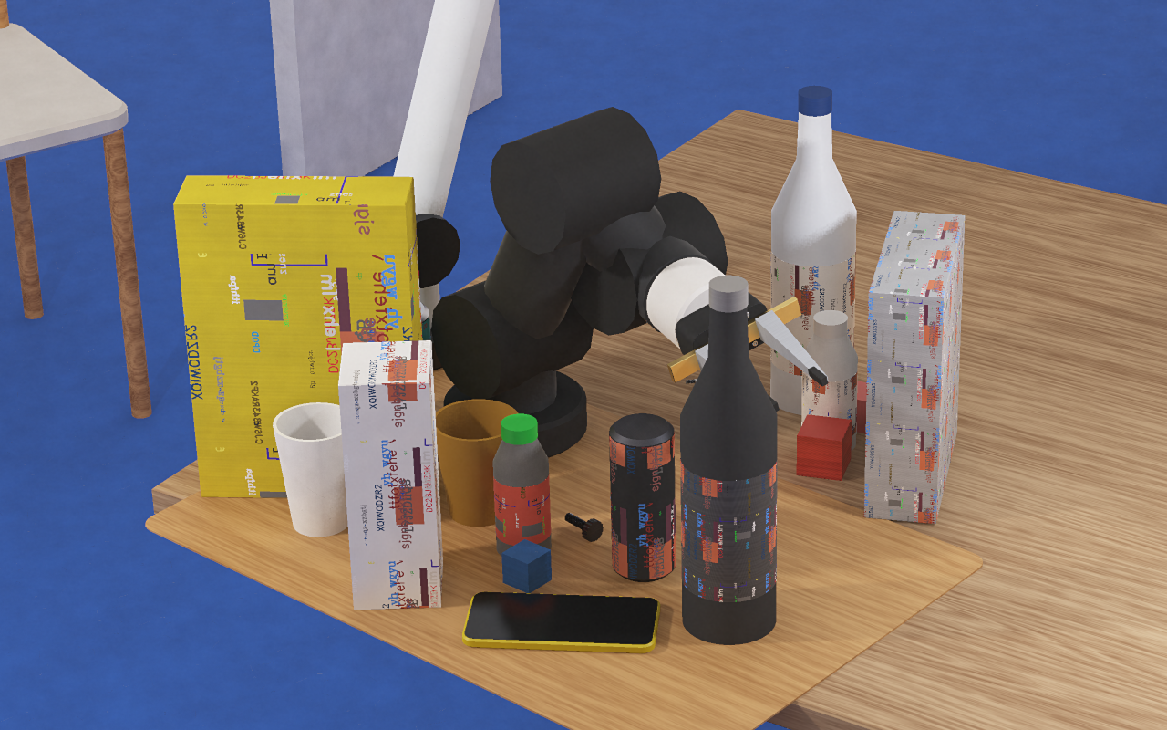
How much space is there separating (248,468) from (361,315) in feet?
0.604

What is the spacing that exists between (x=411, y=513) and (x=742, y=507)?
0.273 m

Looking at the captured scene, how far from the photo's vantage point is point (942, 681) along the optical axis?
2360mm

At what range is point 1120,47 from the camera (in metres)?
5.375

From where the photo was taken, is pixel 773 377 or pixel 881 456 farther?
pixel 773 377

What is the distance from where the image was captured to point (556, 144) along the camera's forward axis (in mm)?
2500

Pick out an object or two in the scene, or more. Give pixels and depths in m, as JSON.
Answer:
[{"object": "bolt", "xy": [587, 527], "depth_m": 2.549}]

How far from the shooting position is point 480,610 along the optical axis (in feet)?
8.042

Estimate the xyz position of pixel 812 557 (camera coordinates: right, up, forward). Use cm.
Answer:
(19.1, -16.1, 252.7)

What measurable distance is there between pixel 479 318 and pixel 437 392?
19.4cm

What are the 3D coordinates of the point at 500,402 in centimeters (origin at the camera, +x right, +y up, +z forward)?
(-7.2, -3.2, 259.5)

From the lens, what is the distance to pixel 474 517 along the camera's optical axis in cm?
258.1

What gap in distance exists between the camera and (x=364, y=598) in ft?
8.089

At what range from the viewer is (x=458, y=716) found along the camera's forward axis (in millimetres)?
3543

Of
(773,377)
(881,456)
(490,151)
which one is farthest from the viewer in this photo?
(490,151)

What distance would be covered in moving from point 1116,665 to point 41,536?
1927 mm

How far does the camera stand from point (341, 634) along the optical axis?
146.03 inches

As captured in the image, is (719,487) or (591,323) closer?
(719,487)
